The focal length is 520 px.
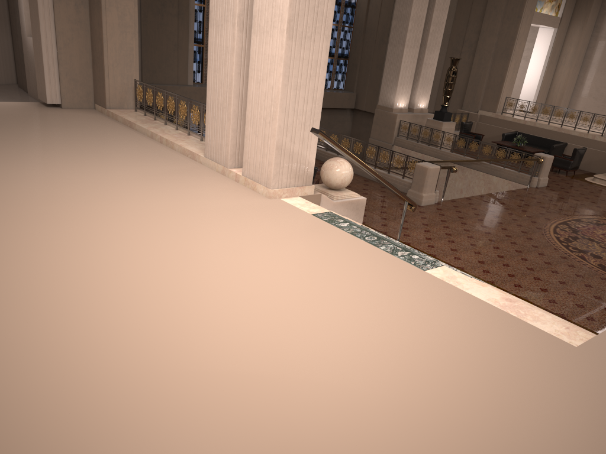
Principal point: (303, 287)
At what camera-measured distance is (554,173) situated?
15.9 m

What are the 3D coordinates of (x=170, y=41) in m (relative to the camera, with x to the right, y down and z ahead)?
(-4.59, -8.54, 18.10)

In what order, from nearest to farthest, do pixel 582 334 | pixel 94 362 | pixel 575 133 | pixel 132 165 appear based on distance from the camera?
1. pixel 94 362
2. pixel 582 334
3. pixel 132 165
4. pixel 575 133

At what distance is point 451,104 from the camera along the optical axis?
20.6 m

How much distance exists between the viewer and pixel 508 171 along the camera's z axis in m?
14.2

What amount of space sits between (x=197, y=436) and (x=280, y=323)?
1.35 meters

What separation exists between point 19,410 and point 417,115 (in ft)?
54.5

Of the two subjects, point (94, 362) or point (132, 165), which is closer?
point (94, 362)

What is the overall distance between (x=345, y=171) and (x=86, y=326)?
500 centimetres

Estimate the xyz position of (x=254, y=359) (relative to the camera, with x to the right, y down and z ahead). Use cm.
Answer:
(-32, 49, 350)

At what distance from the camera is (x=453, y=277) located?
5175 millimetres

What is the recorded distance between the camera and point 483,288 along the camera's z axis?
501cm

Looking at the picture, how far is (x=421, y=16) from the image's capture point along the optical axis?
1591cm

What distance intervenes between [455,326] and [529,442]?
1325 millimetres

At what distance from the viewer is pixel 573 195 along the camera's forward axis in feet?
44.0

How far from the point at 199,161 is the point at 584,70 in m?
20.4

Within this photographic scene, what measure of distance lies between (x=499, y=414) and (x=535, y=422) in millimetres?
220

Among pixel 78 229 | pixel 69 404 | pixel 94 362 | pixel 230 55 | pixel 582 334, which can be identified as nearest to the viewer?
pixel 69 404

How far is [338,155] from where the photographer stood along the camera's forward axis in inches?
521

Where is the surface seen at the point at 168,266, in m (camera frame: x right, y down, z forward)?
(-1.20, -0.18, 4.64)

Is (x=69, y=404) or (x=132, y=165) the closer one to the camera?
(x=69, y=404)

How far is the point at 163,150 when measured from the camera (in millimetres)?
8508

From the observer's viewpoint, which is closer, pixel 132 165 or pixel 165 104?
pixel 132 165
